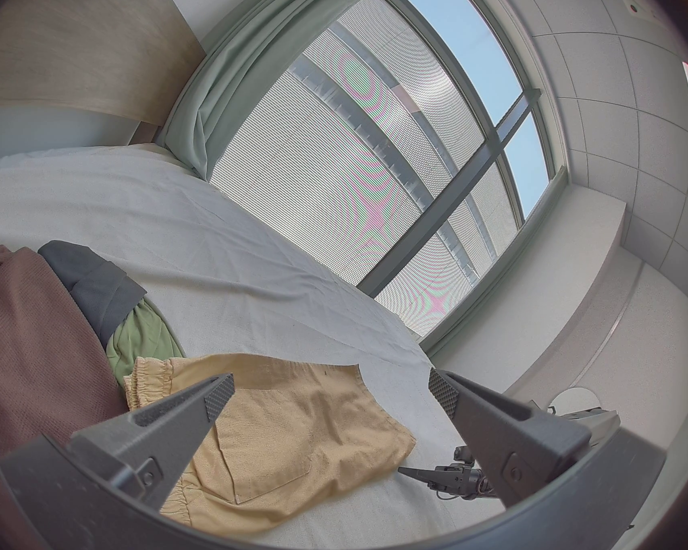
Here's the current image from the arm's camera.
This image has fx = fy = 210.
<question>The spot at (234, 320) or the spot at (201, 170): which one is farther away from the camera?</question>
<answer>The more distant is the spot at (201, 170).</answer>
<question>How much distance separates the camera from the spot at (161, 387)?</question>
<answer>Approximately 12.5 cm.</answer>
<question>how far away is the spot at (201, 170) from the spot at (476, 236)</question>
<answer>roughly 206.6 cm</answer>
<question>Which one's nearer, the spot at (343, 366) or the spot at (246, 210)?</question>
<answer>That would be the spot at (343, 366).</answer>
